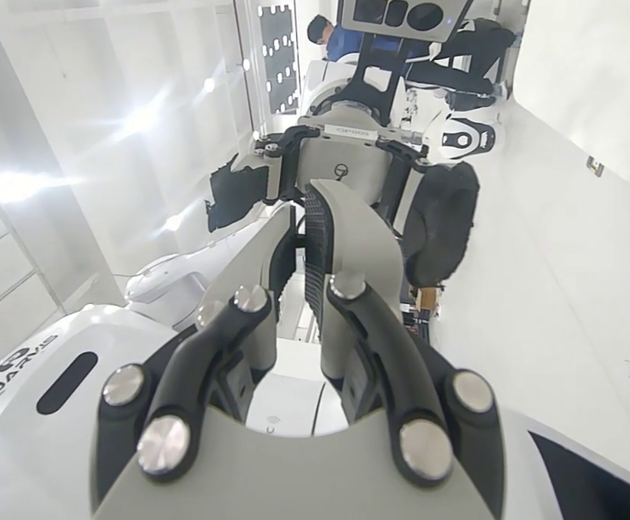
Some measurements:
Prompt: hey which is further back, the surface at (556, 504) or the surface at (492, 112)
Response: the surface at (492, 112)

Prompt: Is the surface at (147, 295) less than 0.7 meters away from where the picture was taken? Answer yes or no.
Response: yes

Prompt: What is the Euclidean distance between the surface at (147, 295) and the surface at (167, 216)? [m]
Response: 4.87 meters

Prompt: Camera-to-surface at (387, 264) range? [m]
Response: 0.10 meters

Prompt: Depth check: is the surface at (167, 216) in front of the surface at (11, 93) from the camera's point of view? Answer yes or no.
Response: no

Prompt: Depth reading at the surface at (21, 301)? [m]
Response: 3.57 meters

